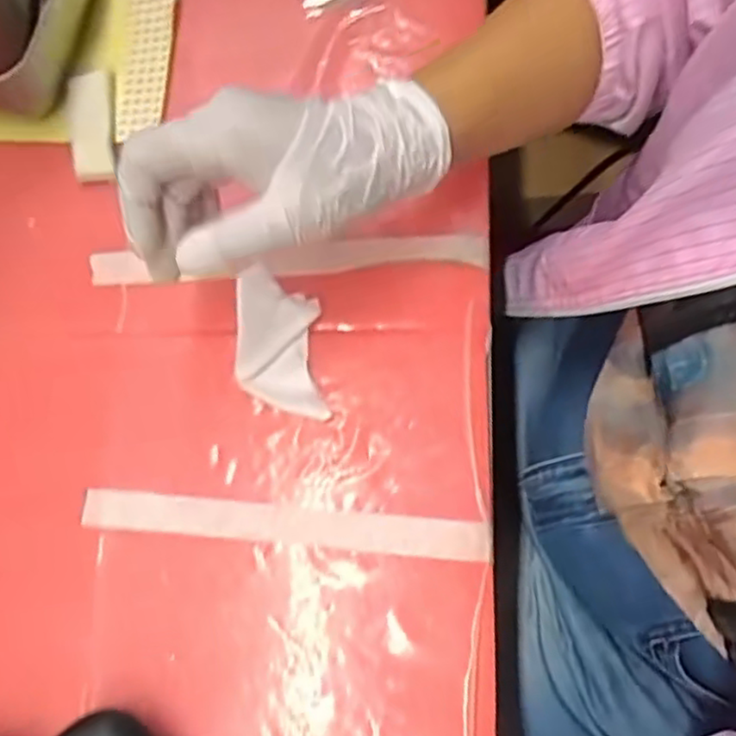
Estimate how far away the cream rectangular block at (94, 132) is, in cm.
39.3
